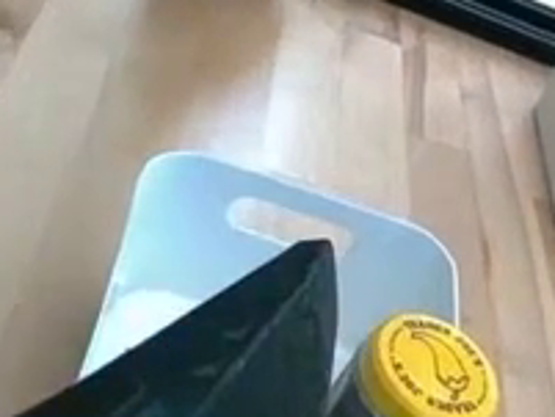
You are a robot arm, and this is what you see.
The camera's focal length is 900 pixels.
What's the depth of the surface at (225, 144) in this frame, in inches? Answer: 20.6 inches.
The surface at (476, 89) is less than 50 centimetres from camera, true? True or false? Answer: False.
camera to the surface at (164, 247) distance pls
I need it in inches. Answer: 16.0 inches.
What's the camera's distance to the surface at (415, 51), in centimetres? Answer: 67.9 centimetres.
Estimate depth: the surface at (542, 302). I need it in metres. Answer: 0.523 metres.
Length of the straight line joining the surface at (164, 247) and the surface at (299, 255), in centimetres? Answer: 31.0 centimetres.
